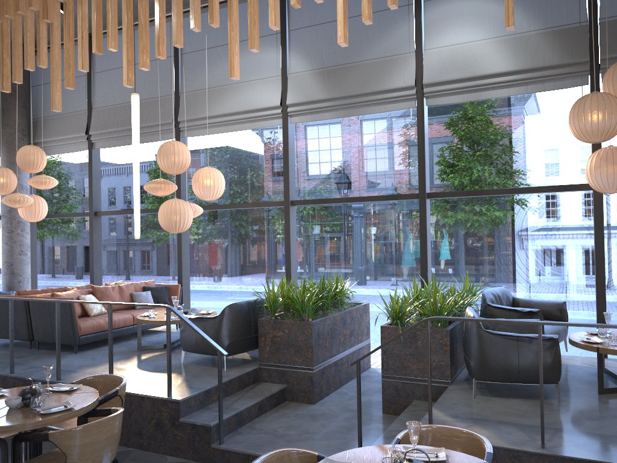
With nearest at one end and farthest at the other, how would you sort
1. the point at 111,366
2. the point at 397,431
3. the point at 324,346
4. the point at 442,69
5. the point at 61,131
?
the point at 397,431 → the point at 111,366 → the point at 324,346 → the point at 442,69 → the point at 61,131

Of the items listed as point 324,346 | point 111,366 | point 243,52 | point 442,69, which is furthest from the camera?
point 243,52

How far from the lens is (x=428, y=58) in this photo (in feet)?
23.4

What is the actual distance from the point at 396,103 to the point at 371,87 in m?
0.41

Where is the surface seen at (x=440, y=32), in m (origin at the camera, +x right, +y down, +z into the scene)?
(1.75, -2.63, 7.07)

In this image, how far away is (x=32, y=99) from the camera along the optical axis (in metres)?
10.7

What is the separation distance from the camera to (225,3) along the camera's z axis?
861cm

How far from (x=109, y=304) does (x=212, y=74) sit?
4.73 m

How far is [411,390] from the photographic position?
535 centimetres

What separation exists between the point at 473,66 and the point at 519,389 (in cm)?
404

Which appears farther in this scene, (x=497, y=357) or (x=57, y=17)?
(x=57, y=17)

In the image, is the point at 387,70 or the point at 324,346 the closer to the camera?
the point at 324,346

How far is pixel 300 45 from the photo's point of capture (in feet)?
26.2

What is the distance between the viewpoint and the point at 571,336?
532 centimetres

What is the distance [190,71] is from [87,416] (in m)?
6.25

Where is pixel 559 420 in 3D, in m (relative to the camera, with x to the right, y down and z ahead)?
(1.95, 1.46, 4.14)

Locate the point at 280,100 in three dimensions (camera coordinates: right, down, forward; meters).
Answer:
(-0.42, -1.97, 8.07)

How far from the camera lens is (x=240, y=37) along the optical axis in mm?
8479

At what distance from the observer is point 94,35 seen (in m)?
6.00

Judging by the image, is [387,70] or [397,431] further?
[387,70]

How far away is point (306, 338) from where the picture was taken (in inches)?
231

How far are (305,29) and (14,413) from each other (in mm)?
6298

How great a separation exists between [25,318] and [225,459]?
13.8ft
